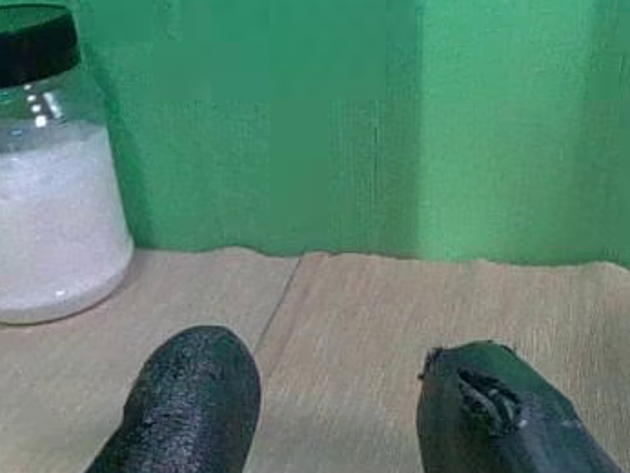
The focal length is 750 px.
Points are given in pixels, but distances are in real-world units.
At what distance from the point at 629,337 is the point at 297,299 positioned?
16.6 cm

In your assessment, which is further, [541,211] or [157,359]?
[541,211]

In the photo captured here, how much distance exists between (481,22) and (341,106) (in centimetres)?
8.1

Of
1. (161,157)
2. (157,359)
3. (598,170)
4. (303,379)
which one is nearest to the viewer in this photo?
(157,359)

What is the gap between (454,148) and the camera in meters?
0.398

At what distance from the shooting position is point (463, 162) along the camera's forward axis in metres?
0.401

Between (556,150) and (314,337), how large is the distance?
157 millimetres

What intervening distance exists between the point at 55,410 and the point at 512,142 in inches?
10.35

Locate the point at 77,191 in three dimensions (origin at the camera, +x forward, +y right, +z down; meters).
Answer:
(0.386, -0.125, -0.023)

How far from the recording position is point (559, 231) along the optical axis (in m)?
0.406

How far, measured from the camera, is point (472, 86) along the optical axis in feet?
1.256

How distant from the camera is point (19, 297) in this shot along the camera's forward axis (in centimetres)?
38.2

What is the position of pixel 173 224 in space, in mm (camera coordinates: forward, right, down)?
(455, -88, -7)

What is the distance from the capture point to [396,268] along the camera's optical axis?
0.421m

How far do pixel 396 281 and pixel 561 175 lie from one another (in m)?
0.102

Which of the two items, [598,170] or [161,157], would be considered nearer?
[598,170]

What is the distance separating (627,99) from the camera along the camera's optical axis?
0.370 meters

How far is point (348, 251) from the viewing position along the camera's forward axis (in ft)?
1.438

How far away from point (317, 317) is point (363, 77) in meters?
0.127

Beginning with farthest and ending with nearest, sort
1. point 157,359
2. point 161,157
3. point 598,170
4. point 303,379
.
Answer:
1. point 161,157
2. point 598,170
3. point 303,379
4. point 157,359

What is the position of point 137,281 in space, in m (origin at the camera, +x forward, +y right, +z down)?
(0.426, -0.104, 0.026)

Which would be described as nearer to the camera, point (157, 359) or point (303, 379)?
point (157, 359)

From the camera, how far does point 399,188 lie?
1.358 ft
